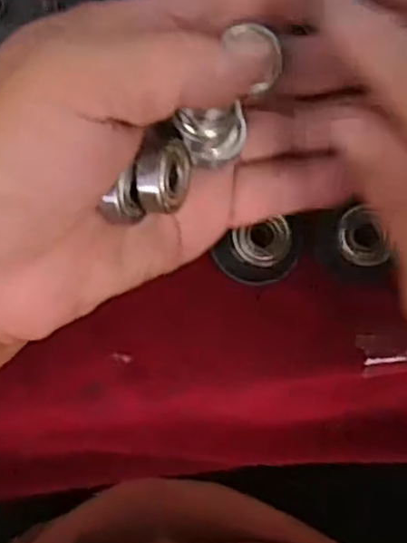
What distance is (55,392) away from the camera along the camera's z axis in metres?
0.242

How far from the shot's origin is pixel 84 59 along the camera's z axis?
0.517 feet

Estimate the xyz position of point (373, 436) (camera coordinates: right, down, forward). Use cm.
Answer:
(7.4, 7.1, 32.6)

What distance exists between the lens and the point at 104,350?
24.3cm

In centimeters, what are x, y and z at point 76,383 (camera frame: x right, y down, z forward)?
(-4.4, 3.8, 24.3)

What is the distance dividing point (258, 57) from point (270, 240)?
0.082m

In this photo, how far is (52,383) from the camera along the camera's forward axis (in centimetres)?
24.0

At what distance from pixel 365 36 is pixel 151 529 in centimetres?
27.2

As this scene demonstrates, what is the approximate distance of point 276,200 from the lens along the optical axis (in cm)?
21.5

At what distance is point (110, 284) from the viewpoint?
7.66 inches

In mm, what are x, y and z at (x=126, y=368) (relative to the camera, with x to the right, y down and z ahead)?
(-27, 33, 247)

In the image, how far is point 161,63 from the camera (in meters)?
0.166

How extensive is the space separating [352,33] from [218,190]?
0.059 m

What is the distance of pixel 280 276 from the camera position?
0.251m

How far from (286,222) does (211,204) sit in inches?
1.76

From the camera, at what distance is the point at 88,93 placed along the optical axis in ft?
0.516
